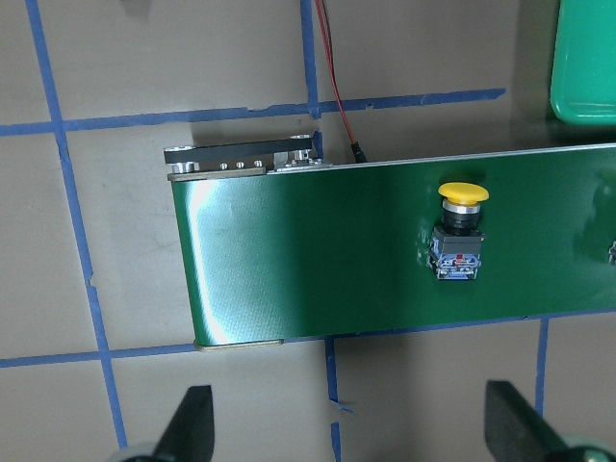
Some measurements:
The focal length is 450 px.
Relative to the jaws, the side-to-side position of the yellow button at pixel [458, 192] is 106 millimeters right.
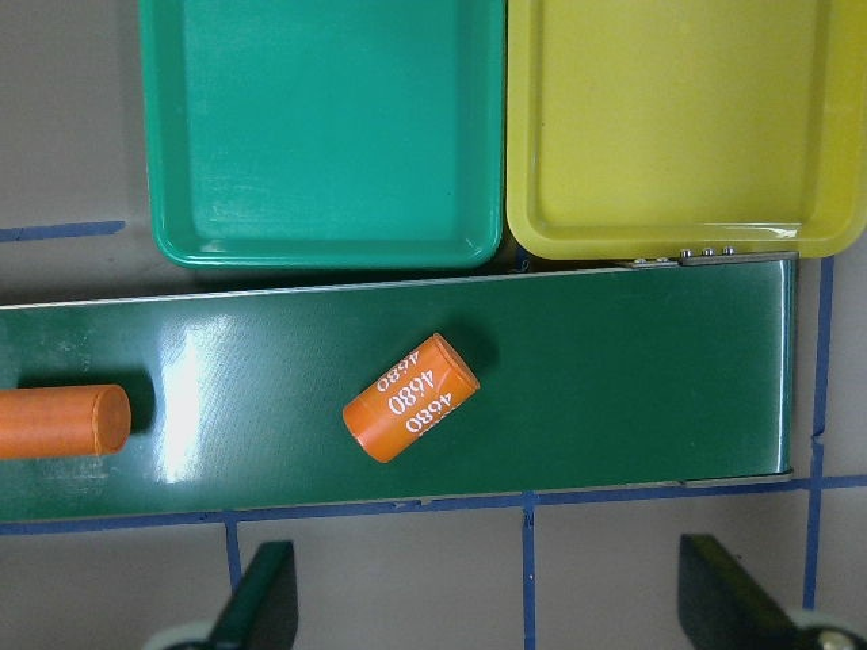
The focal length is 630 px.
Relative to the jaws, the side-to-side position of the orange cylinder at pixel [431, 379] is 16 millimeters left.
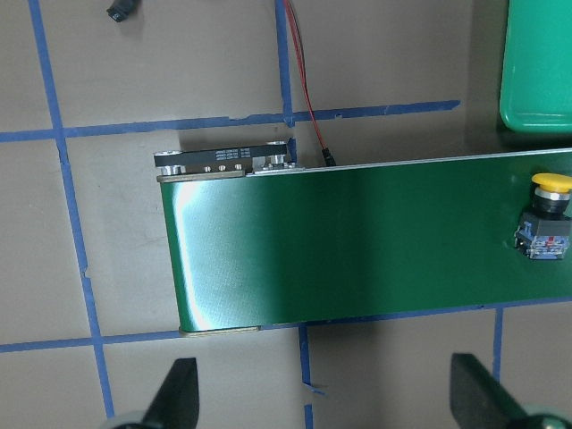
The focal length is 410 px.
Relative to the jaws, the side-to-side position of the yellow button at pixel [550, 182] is 229 millimeters right.
